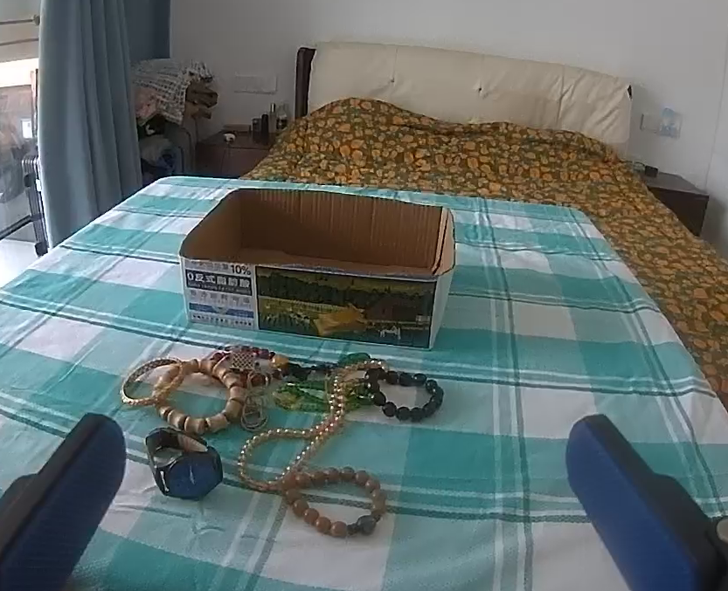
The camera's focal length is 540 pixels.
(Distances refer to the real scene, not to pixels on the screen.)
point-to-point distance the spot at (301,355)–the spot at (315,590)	27 centimeters
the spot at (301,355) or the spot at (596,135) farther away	the spot at (596,135)
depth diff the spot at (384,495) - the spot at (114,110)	-160 centimeters
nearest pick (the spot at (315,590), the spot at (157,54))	the spot at (315,590)
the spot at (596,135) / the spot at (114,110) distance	231 centimeters
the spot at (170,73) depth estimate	250 centimeters
